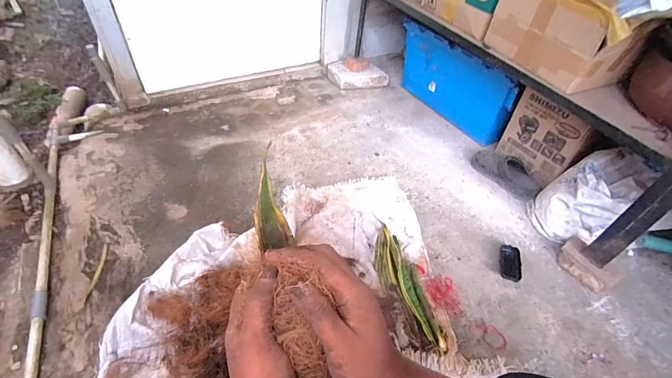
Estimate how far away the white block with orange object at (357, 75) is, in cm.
158.2
